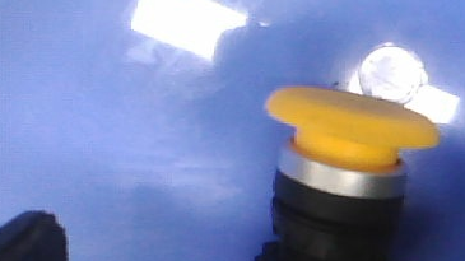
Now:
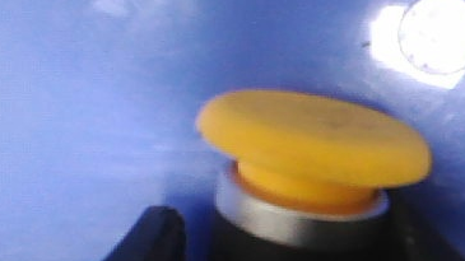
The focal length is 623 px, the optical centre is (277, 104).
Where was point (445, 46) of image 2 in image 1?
[393, 85]
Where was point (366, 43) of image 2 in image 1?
[335, 83]
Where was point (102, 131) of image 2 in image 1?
[134, 152]
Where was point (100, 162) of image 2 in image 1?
[131, 176]
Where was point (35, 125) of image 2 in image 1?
[82, 147]
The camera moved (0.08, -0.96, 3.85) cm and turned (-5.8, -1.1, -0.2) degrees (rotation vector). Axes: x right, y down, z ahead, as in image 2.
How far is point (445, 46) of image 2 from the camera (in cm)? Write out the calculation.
In image 1: (393, 85)
Lens distortion: small
Without the rotation = (393, 85) rotated by (5.8, 1.1, 0.2) degrees = (407, 22)
Parallax in x = 407 - 445 = -38 px
Pixels from centre = 407 - 277 = 130 px
Depth = (focal length × move right - pixels from centre × move ahead) / parallax = (623 × 0.08 - 130 × 3.85) / (-38) = (49.84 - 500.5) / (-38) = -450.66 / (-38) = 11.9 cm
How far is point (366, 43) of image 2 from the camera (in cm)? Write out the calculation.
In image 1: (335, 83)
Lens distortion: small
Without the rotation = (335, 83) rotated by (5.8, 1.1, 0.2) degrees = (348, 20)
Parallax in y = 20 - 43 = -23 px
Pixels from centre = 20 - 104 = -84 px
Depth = (focal length × move down - pixels from centre × move ahead) / parallax = (623 × (-0.96) - (-84) × 3.85) / (-23) = (-598.08 - (-323.4)) / (-23) = -274.68 / (-23) = 11.9 cm
